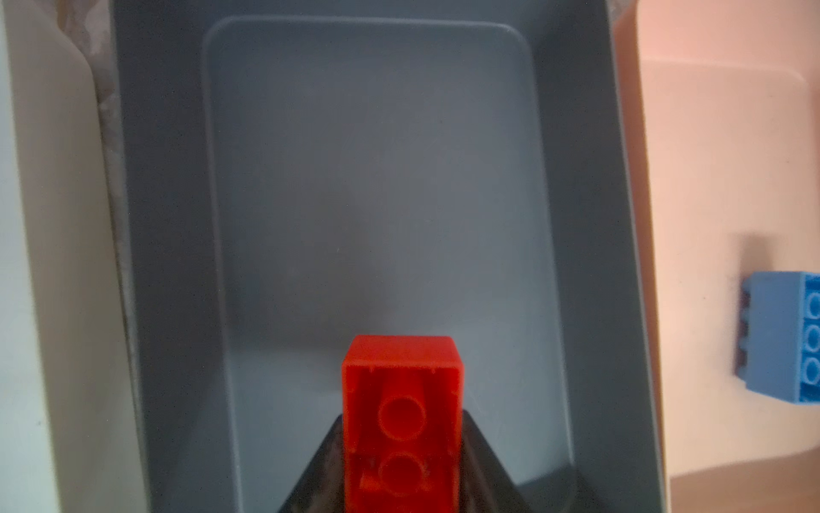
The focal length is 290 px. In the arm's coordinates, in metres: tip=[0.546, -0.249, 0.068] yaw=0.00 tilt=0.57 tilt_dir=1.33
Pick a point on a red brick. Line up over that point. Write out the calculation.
Red brick: at (402, 400)
Where the gripper would land: (399, 431)
Gap right in the picture ≈ -0.003 m
Gap up in the picture ≈ 0.016 m
Picture right, in the arm's axes = (cos(yaw), sin(yaw)) = (cos(0.00), sin(0.00)) = (1.000, 0.000)
Picture up, in the arm's axes = (-sin(yaw), cos(yaw)) = (0.000, 1.000)
Move = gap right · picture right + gap up · picture up = -0.003 · (1.000, 0.000) + 0.016 · (0.000, 1.000) = (-0.003, 0.016) m
Goal = tip + move = (0.546, -0.249) + (-0.003, 0.016) = (0.543, -0.233) m
Distance to move = √((-0.003)² + 0.016²) = 0.016 m
Lined up before moving (within 0.02 m)? 0.016 < 0.02, so yes
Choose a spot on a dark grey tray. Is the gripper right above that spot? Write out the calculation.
Dark grey tray: at (377, 155)
Where the gripper would land: (399, 431)
Gap right in the picture ≈ -0.005 m
Gap up in the picture ≈ 0.105 m
Picture right, in the arm's axes = (cos(yaw), sin(yaw)) = (cos(0.00), sin(0.00)) = (1.000, 0.000)
Picture up, in the arm's axes = (-sin(yaw), cos(yaw)) = (0.000, 1.000)
Move = gap right · picture right + gap up · picture up = -0.005 · (1.000, 0.000) + 0.105 · (0.000, 1.000) = (-0.005, 0.105) m
Goal = tip + move = (0.546, -0.249) + (-0.005, 0.105) = (0.541, -0.144) m
Distance to move = √((-0.005)² + 0.105²) = 0.105 m
Lined up (within 0.02 m)? 0.105 ≥ 0.02, so no
